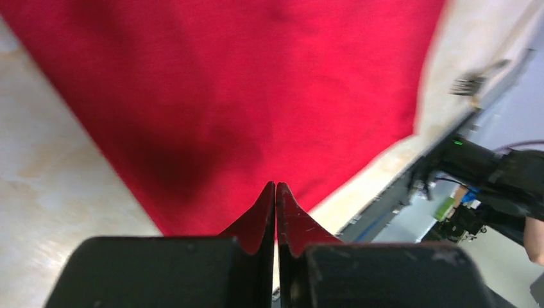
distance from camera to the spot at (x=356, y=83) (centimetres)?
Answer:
It's about 18.4 cm away.
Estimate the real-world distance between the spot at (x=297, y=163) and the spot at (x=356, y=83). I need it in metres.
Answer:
Estimated: 0.066 m.
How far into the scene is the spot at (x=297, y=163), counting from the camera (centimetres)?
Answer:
Somewhere near 18.7 cm.
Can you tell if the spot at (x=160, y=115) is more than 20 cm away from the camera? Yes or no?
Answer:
No
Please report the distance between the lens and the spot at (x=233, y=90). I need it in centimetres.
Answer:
Estimated at 12.3 cm.
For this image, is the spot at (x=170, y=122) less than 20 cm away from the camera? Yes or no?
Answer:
Yes
